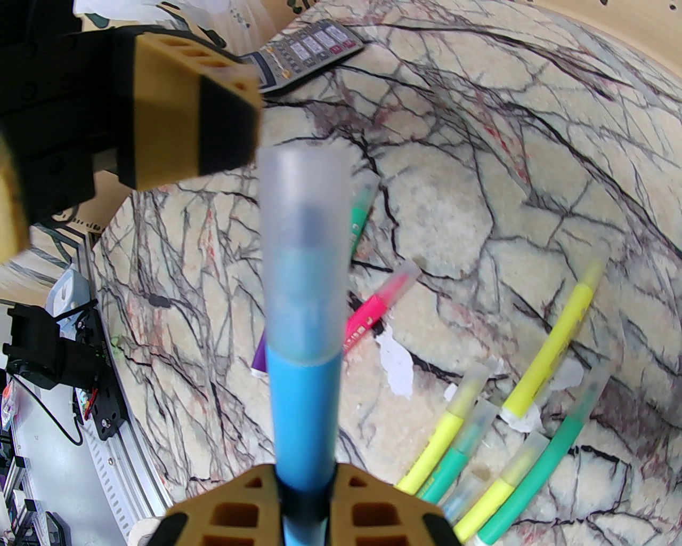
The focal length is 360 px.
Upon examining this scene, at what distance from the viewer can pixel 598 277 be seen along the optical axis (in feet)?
0.58

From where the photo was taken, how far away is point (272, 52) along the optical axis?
17.08 inches

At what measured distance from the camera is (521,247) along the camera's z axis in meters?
0.21

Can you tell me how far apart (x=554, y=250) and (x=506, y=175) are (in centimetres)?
7.2

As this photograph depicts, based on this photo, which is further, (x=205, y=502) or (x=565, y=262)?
(x=565, y=262)

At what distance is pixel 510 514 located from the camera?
0.477 ft

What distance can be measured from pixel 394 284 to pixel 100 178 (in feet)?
1.91

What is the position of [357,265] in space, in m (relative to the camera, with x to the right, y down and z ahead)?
(0.039, -0.008, 0.277)

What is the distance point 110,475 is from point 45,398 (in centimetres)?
27.1

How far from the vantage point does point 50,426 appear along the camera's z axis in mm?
456

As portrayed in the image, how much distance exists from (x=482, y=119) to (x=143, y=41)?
279 mm

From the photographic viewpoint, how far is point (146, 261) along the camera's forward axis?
1.432 ft

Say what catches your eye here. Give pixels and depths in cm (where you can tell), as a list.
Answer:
- blue pen (303,404): 6.3 cm
- clear pen cap (302,250)

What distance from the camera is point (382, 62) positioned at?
349 mm

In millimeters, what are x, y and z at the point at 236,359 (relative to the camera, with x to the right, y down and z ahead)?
(-62, 72, 305)

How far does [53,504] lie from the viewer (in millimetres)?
397

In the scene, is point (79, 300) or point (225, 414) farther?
point (79, 300)

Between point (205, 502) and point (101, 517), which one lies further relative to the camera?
point (101, 517)
